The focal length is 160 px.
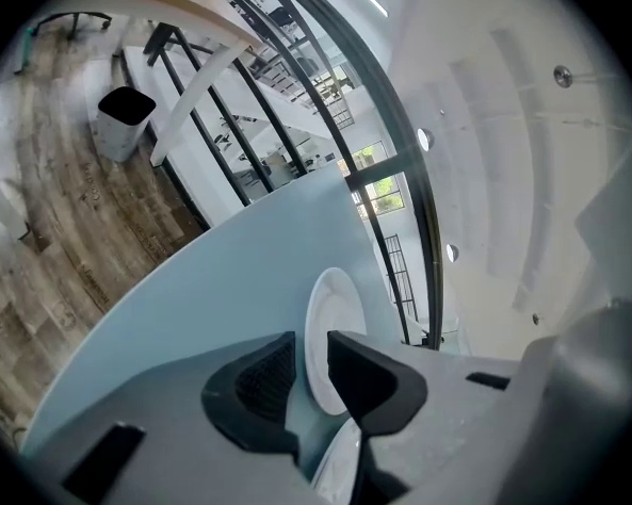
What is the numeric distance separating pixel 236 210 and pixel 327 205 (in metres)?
0.840

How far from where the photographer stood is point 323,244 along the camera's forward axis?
0.198 meters

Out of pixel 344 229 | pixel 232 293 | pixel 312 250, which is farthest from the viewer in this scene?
pixel 344 229

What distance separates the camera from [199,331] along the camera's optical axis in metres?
0.059

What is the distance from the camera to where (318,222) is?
0.659ft

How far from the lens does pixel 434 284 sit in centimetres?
69.3

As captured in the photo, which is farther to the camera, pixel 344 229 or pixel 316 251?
pixel 344 229

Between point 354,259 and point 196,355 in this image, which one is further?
point 354,259

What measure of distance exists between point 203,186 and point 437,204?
6.877m

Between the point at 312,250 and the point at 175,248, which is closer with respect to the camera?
the point at 312,250

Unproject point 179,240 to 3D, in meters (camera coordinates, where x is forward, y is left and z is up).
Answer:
(0.647, 0.672, 0.062)

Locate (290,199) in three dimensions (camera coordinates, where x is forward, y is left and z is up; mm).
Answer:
(156, 25, 53)

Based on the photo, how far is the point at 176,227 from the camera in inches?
25.25

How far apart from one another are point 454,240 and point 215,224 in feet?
21.671

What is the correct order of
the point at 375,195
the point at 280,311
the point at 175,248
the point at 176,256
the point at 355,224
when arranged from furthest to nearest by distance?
the point at 375,195
the point at 175,248
the point at 355,224
the point at 280,311
the point at 176,256

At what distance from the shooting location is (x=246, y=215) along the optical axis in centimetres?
10.1

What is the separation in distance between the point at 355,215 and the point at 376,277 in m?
0.208

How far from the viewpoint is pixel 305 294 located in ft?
0.453

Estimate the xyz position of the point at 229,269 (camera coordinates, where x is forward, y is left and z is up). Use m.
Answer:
(0.082, 0.048, -0.009)

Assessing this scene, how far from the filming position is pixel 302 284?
0.463 feet

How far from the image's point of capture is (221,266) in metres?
0.078

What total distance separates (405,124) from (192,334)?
0.661 meters

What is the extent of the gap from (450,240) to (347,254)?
654.0 cm
